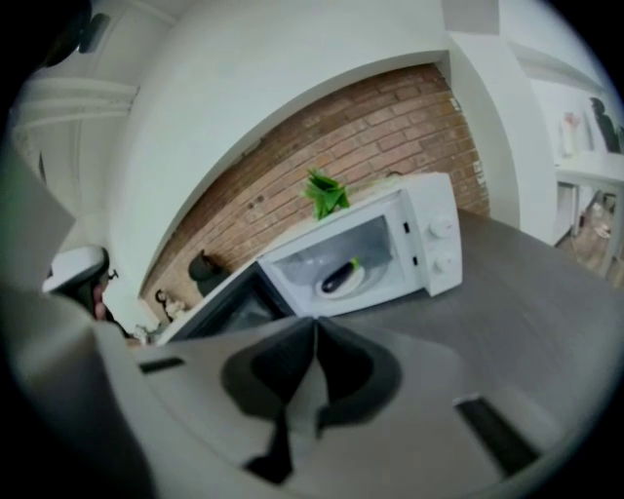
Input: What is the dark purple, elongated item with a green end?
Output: An eggplant
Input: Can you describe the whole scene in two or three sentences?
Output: A white microwave stands open on a grey counter, with an eggplant on a plate inside it and a green leafy plant showing above it. Behind it is a brick wall section framed by white walls. A dark two-fingered gripper reaches in from the bottom of the view.
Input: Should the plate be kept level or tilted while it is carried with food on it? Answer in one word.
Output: Level
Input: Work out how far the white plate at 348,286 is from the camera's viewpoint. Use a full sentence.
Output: In camera coordinates, the white plate at 348,286 has a depth of 15.5 inches.
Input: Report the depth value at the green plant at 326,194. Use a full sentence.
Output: From the look of it, the green plant at 326,194 is 12.2 inches from the camera.
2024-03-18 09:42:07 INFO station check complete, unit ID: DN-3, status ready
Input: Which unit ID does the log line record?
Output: DN-3
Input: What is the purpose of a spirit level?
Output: A spirit level shows whether a surface is perfectly horizontal or vertical.
